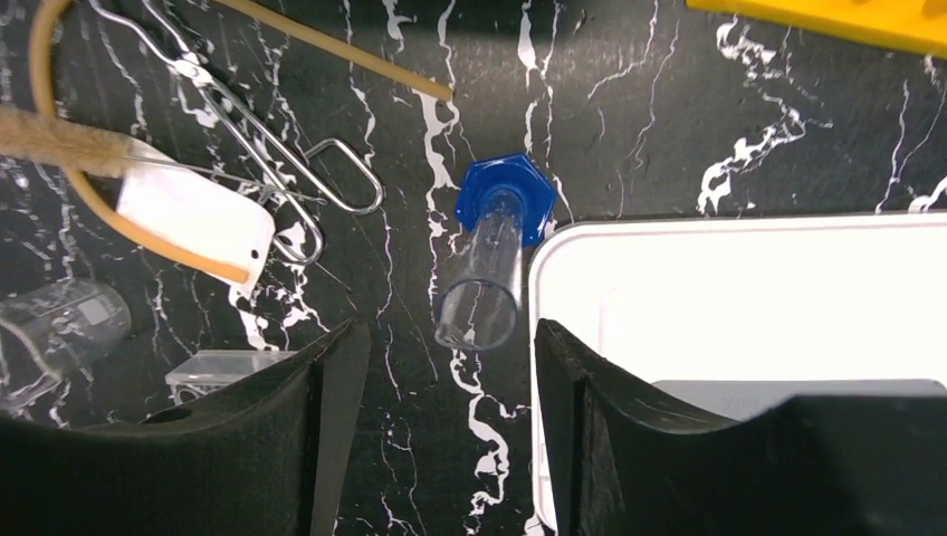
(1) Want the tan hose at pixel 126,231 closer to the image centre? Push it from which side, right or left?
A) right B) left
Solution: B
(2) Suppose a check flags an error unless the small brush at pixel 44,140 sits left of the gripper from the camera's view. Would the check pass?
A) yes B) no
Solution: A
